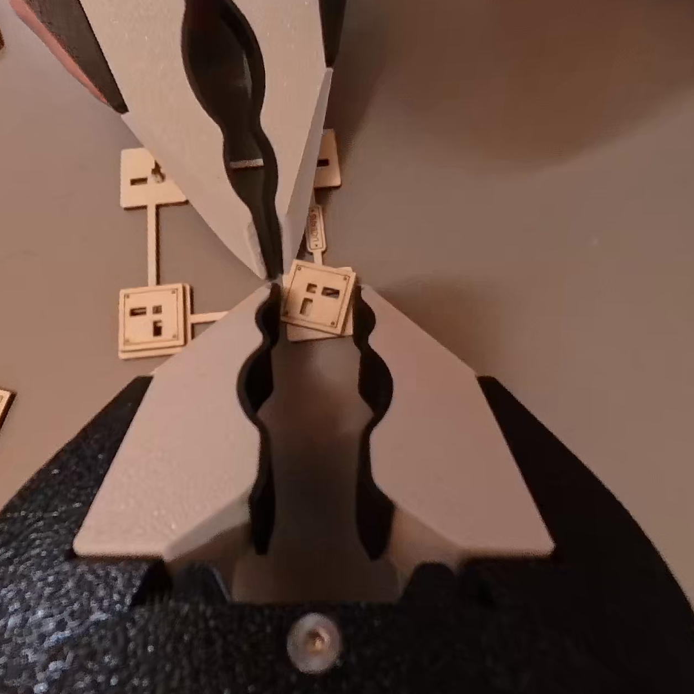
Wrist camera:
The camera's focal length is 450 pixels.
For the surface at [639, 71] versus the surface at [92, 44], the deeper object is the surface at [639, 71].
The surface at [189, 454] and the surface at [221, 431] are 0.7 cm apart.
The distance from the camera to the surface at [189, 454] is 7.6 cm.
